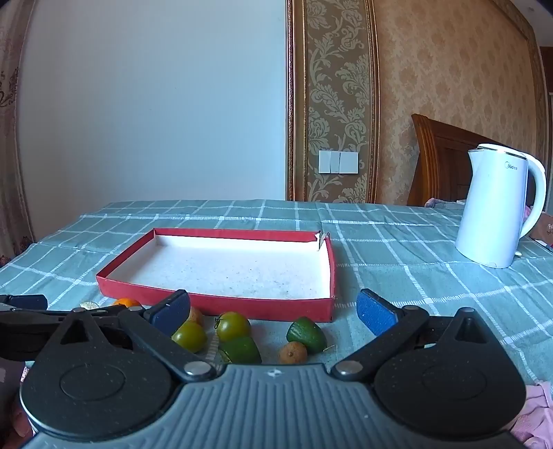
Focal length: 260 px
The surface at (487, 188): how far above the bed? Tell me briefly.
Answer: It's 5.7 in up.
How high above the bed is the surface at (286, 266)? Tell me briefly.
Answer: It's 0.0 in up.
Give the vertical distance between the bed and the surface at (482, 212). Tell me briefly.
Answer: It's 3.8 in up.
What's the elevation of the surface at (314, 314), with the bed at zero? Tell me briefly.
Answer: Its height is 0.6 in.
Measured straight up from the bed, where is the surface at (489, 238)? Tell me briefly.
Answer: Its height is 2.1 in.
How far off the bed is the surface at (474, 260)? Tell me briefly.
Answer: It's 0.0 in up.
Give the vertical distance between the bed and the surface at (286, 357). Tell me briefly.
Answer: It's 0.7 in up.
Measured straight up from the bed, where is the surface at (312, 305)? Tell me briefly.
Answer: It's 1.1 in up.
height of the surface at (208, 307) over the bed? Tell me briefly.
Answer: Its height is 0.6 in.
